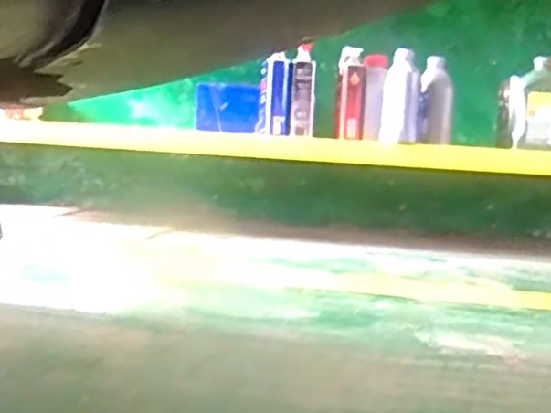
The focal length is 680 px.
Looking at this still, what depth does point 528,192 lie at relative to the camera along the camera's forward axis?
1918 mm

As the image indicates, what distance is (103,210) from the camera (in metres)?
2.057

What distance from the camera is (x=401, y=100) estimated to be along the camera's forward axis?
1542 millimetres

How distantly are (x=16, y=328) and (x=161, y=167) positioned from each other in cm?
140.7

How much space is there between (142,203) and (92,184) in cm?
15.8

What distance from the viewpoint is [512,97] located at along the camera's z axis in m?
1.558

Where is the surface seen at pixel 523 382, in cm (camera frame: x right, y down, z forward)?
(21.9, 15.5, 60.9)

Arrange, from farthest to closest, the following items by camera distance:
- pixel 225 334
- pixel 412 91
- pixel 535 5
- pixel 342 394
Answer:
1. pixel 535 5
2. pixel 412 91
3. pixel 225 334
4. pixel 342 394

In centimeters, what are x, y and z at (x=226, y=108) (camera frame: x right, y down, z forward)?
(-14.1, -27.9, 192.7)

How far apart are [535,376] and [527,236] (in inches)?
55.99

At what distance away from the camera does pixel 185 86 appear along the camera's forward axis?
1956 millimetres

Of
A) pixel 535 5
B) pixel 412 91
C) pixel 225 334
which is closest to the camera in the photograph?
pixel 225 334

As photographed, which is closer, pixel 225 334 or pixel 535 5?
pixel 225 334

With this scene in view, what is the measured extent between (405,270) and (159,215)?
99.5cm

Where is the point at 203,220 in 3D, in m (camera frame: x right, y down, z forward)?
(-0.218, 0.043, 2.047)

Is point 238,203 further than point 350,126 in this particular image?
Yes

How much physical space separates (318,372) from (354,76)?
1.145 m

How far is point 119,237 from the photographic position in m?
1.527

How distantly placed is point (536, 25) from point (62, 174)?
142.0cm

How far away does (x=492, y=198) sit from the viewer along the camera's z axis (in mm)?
1931

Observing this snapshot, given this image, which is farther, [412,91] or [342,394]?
[412,91]

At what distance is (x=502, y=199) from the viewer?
1928mm

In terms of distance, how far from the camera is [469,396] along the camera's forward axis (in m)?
0.554
